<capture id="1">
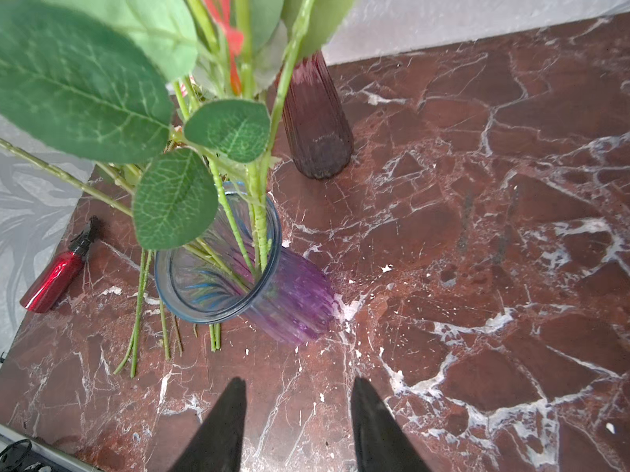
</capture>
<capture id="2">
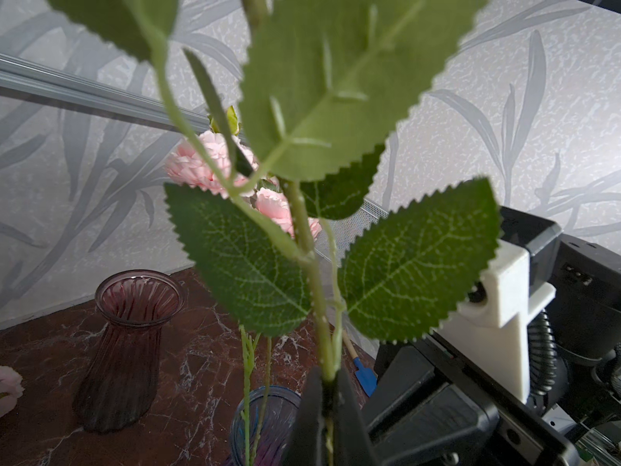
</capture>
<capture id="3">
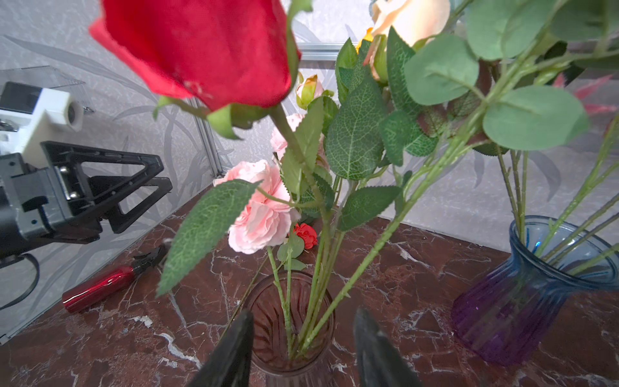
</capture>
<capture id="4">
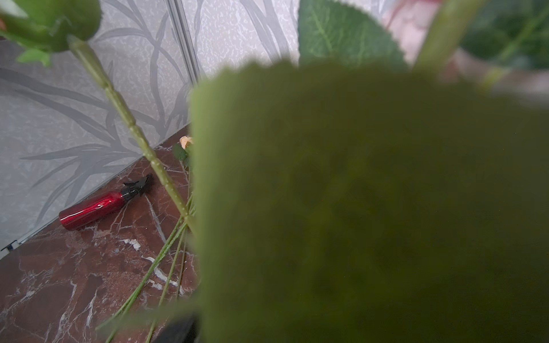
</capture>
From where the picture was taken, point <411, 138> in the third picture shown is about fourteen centimetres away.
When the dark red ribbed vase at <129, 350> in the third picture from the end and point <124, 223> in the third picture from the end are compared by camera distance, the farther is point <124, 223> in the third picture from the end.
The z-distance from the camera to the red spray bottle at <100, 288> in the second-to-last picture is forty-six centimetres.
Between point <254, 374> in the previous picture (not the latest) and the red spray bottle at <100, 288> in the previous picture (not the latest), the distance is thirty-eight centimetres.
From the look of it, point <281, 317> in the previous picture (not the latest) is twenty-six centimetres from the camera.
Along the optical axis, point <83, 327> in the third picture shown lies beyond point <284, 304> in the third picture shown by nineteen centimetres.
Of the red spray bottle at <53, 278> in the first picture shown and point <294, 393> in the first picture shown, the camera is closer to point <294, 393> in the first picture shown.
